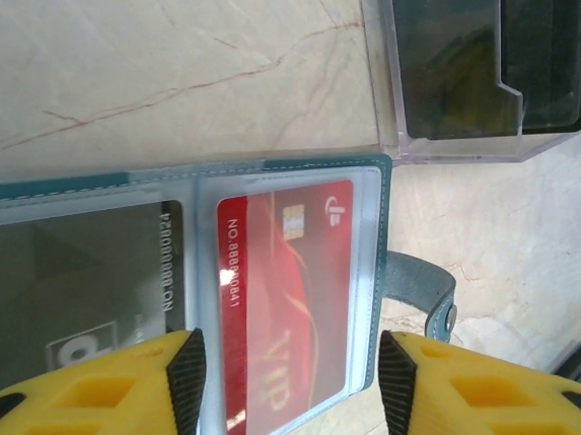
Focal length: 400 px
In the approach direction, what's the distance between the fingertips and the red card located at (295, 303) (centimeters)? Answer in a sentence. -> Along the gripper's pointing direction, the red card located at (295, 303) lies ahead of the fingertips by 3.8 cm.
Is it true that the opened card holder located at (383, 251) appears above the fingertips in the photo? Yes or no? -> Yes.
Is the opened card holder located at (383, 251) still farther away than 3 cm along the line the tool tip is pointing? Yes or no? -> yes
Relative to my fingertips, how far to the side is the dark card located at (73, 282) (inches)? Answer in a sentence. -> The TCP must translate sideways to align with the dark card located at (73, 282), by 2.0 in to the left.
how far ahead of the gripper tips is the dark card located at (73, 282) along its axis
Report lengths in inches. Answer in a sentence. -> Depth-wise, along the approach, the dark card located at (73, 282) lies in front of the fingers by 0.3 in.
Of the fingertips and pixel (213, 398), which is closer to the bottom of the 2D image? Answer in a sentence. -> Pixel (213, 398) is nearer the bottom of the 2D image than the fingertips.
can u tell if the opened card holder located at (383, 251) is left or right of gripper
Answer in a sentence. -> The opened card holder located at (383, 251) lies to the gripper's right.
